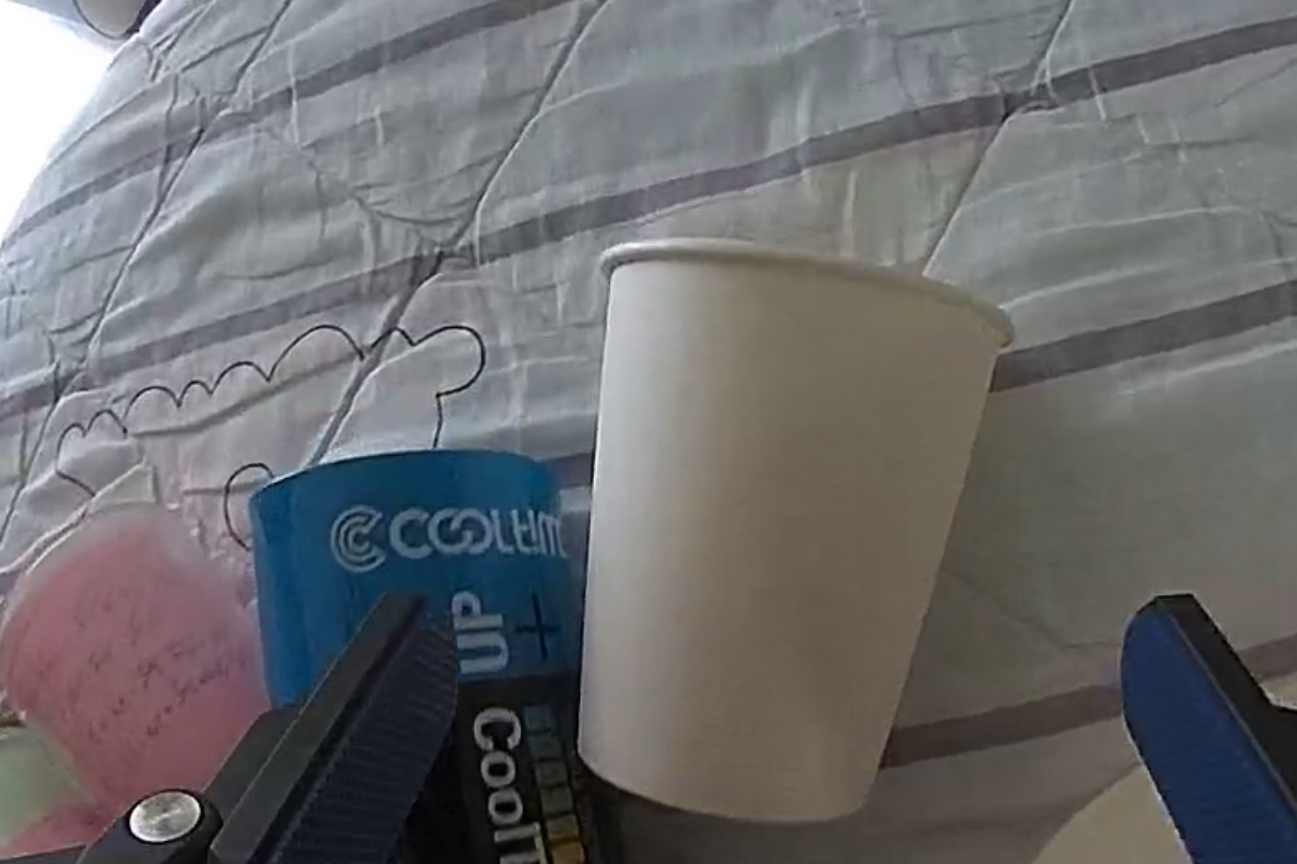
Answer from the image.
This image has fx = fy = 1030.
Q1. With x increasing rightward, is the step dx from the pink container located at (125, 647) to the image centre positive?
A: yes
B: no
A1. A

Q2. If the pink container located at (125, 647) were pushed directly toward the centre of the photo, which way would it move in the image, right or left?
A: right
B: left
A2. A

